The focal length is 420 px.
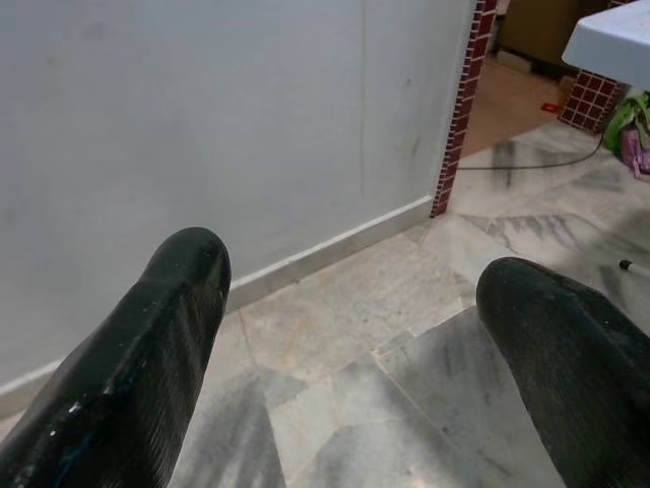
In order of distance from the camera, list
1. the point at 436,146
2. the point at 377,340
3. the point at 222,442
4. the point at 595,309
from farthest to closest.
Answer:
the point at 436,146
the point at 377,340
the point at 222,442
the point at 595,309

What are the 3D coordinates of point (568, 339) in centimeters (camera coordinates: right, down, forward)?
(4.2, 1.7, 7.0)

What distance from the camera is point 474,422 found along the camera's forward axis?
879 millimetres

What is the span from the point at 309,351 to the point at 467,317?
16.50 inches

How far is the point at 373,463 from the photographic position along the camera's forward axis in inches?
32.18

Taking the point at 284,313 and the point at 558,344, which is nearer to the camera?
the point at 558,344

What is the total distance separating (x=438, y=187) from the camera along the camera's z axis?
1256 mm

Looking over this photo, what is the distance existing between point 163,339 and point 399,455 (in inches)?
34.95

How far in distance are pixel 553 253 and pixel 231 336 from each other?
3.204 feet

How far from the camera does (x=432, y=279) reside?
1.15m

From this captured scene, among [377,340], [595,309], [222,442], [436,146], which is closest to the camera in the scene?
[595,309]

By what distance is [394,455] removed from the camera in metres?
0.83

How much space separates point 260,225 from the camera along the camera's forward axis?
0.97 meters

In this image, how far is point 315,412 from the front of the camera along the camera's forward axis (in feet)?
2.90

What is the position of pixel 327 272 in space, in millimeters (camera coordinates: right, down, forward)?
(0, 85, 1161)

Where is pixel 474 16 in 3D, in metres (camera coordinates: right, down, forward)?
(0.344, -0.528, 0.948)

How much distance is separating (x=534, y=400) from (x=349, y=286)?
1.05 m

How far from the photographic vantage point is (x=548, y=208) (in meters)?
1.40

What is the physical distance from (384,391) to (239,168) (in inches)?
22.94

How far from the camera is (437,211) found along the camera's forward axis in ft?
4.33

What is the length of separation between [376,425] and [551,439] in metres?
0.87

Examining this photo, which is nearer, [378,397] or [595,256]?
[378,397]

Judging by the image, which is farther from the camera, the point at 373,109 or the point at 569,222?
the point at 569,222
